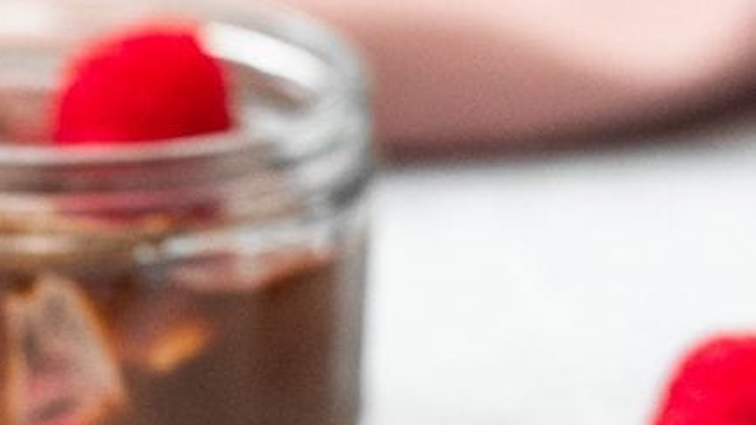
### How long is the fresh raspberry at x=143, y=89 from one end to the other (cm)?
2.0 cm

### Estimate the camera's range to the jar rim at x=0, y=160. (Unit: cm)
46.7 cm

